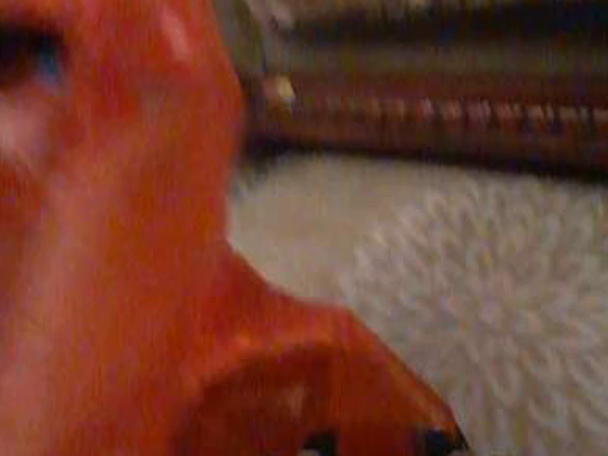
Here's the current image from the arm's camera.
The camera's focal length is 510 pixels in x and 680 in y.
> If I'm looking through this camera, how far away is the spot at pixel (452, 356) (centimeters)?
61.3 cm
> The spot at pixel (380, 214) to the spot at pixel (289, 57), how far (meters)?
0.235 m
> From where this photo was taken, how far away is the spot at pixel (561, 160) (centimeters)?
65.5 cm
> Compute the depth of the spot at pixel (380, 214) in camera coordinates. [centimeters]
81.9 cm
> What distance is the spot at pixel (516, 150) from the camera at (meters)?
0.681 m
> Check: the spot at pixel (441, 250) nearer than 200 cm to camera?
yes
